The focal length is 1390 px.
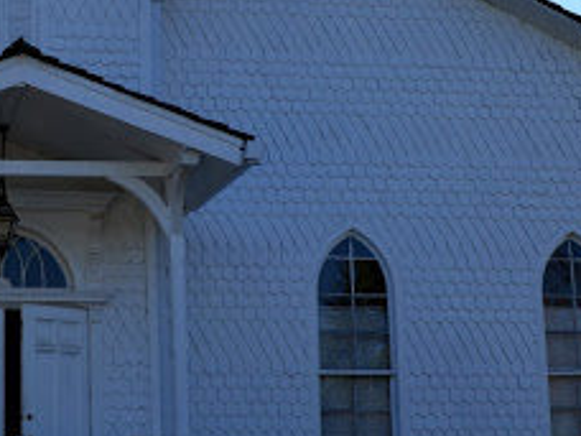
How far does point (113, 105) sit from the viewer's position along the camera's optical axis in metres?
11.3

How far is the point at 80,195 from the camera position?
13.3m

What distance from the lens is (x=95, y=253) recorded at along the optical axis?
1343 centimetres

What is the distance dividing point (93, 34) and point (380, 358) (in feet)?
15.2

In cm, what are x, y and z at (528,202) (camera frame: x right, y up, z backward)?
(261, 18, -1599)

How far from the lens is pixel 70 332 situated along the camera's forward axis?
13.1 meters

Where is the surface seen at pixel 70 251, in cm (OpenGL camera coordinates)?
(-212, -33, -1333)

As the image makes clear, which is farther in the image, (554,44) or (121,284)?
(554,44)

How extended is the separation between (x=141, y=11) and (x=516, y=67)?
15.2ft

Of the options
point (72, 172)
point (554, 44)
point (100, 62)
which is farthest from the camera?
point (554, 44)

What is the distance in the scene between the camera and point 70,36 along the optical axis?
549 inches

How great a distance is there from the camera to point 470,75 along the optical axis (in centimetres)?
1610

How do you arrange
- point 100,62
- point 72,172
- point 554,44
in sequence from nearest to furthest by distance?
1. point 72,172
2. point 100,62
3. point 554,44

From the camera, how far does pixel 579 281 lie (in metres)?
16.1

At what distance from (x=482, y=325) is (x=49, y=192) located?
5.14 m

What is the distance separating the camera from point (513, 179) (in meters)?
16.0

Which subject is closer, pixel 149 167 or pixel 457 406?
pixel 149 167

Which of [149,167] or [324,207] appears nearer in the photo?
[149,167]

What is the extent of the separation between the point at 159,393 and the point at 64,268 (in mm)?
1510

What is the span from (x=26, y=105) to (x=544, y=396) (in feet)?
22.7

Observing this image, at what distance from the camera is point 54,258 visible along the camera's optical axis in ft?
43.9

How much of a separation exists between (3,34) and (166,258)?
288 centimetres

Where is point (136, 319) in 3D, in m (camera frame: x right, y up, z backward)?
(-1.49, -0.99, -13.46)
